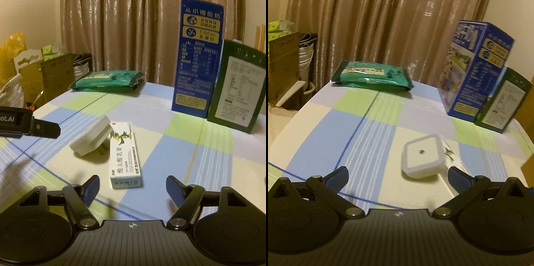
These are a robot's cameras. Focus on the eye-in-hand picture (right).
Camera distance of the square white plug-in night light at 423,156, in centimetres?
21.4 cm
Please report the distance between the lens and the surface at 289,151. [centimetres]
19.3 cm
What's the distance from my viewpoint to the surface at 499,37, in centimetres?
24.8 cm
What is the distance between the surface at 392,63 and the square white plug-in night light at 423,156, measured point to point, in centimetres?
115.6 cm
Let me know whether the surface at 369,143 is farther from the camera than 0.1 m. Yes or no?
yes
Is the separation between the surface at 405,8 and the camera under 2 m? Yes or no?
yes
